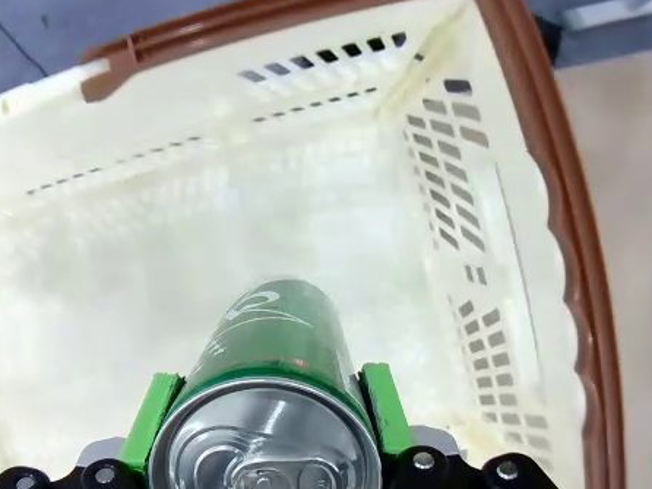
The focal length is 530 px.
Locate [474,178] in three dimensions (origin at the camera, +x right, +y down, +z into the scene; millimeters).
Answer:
(69, -30, 238)

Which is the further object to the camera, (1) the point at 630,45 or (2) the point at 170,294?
(1) the point at 630,45

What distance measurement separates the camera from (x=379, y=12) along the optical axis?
0.571 feet

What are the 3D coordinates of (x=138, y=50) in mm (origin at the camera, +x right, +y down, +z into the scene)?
(-60, -64, 158)

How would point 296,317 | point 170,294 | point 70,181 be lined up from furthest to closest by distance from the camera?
point 170,294
point 70,181
point 296,317

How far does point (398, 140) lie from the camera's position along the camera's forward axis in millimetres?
350

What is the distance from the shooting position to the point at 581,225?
0.545ft

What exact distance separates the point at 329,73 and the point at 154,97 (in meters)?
0.090

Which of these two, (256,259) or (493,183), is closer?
(493,183)

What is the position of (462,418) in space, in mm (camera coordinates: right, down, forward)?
(100, 124, 361)

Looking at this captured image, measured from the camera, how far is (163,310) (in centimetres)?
35.6

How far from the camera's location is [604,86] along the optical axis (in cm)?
37.8

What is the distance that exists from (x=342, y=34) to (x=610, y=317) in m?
0.142

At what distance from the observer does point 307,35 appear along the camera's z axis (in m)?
0.180

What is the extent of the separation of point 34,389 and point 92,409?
50 mm

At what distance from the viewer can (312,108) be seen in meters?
0.310

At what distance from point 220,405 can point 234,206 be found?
262mm

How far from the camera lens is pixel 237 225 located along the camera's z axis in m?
0.358

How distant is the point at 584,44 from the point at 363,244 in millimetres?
1278

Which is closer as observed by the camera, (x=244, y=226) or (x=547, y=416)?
(x=547, y=416)

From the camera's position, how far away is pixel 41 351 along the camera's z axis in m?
0.349

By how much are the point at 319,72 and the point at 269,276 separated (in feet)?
0.533

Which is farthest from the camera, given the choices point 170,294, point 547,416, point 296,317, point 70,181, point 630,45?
point 630,45
